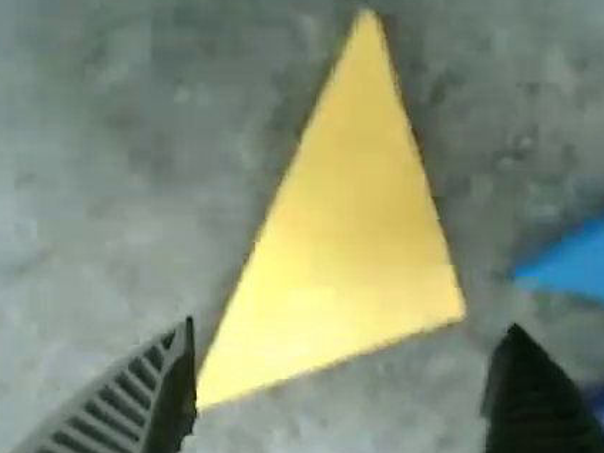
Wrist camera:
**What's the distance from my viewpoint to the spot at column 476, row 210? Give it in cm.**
14.5

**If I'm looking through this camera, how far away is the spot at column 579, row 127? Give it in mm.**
140

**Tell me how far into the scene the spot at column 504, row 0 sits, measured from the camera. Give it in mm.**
133

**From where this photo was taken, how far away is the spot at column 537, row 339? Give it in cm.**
15.5

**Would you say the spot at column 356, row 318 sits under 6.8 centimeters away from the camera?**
No

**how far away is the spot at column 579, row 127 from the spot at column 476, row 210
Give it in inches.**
1.0

